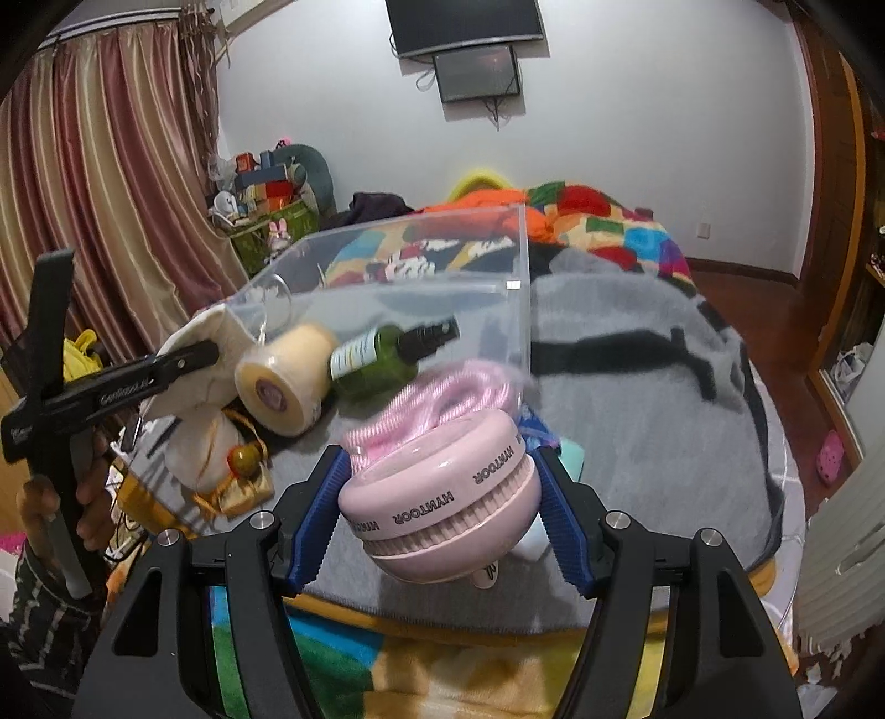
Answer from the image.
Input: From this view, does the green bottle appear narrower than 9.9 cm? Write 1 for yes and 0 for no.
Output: 1
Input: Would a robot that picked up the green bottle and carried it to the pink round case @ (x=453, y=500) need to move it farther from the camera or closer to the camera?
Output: closer
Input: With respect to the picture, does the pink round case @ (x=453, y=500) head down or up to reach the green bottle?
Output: up
